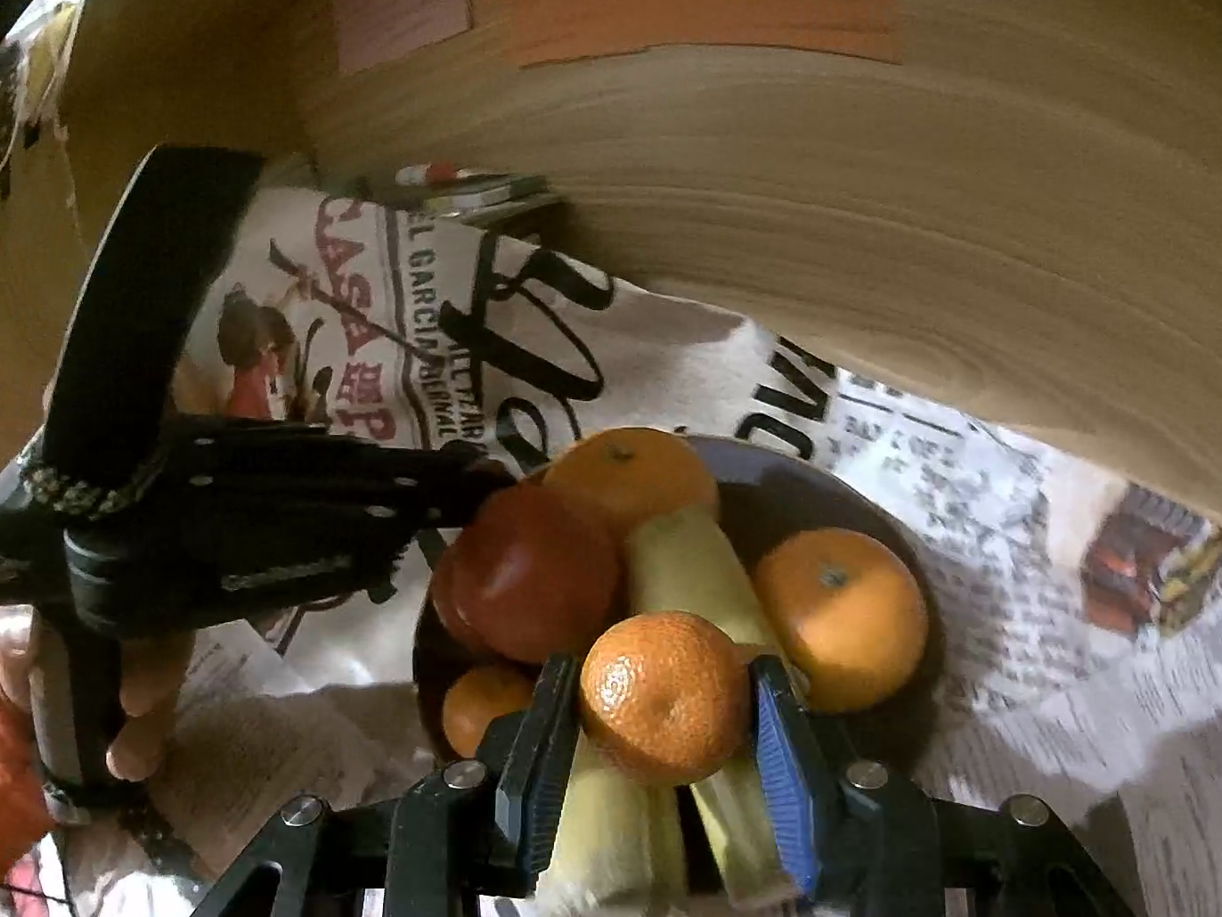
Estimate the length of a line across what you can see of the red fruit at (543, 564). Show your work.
Physical span ~ 4.6 cm
Edge pixels: (486, 643), (585, 509)
Apparent span = sqrt((585 - 486)**2 + (643 - 509)**2) = 167 px
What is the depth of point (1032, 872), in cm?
5.3
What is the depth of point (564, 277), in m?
0.224
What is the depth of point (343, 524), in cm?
11.2
